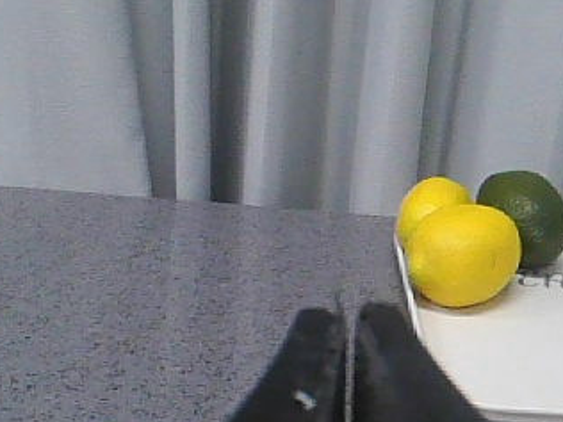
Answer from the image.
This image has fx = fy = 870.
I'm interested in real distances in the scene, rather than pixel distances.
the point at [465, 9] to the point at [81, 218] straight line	352 millimeters
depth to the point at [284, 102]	737 millimeters
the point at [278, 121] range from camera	741 millimeters
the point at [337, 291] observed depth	581 millimeters
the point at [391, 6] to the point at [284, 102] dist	122 millimeters
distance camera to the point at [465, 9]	710 millimeters
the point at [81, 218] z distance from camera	687 millimeters
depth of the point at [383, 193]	734 millimeters
